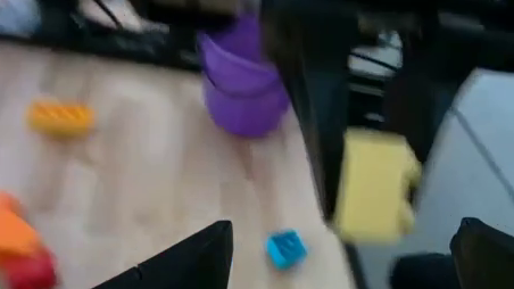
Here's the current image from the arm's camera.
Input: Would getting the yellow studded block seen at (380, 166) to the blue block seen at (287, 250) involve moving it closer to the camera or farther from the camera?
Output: Farther
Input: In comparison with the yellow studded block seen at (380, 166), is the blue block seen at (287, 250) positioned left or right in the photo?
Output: Left
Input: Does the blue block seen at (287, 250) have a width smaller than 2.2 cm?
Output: No
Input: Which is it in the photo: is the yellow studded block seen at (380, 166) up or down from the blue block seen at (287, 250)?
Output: Up
